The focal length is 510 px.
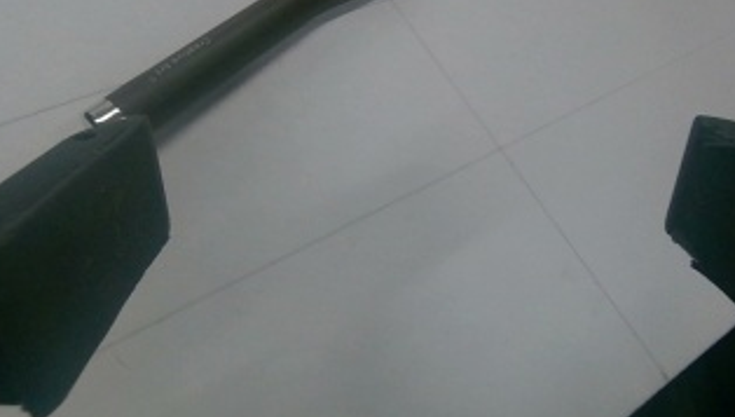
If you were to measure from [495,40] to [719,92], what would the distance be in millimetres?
120

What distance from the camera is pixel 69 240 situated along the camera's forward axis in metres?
0.07

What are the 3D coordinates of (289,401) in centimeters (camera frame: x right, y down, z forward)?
(-2.5, 6.2, 16.7)

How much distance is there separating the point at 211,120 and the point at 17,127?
6.9 centimetres

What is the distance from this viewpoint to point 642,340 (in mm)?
191

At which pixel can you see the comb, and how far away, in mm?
(275,5), 212 mm

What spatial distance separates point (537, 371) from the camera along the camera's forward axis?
181 millimetres

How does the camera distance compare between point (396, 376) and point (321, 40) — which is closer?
point (396, 376)

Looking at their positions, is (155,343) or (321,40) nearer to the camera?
(155,343)

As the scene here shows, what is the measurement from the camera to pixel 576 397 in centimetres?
18.0

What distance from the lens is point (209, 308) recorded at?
0.17 meters

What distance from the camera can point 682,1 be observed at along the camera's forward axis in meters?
0.27

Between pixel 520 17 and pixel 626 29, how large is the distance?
0.06 metres

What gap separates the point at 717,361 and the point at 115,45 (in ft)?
0.88

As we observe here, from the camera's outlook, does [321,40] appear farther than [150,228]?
Yes

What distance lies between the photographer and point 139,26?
0.702ft

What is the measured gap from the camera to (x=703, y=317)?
0.652 ft

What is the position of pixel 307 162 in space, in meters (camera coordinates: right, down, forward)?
(-0.023, -0.018, 0.201)
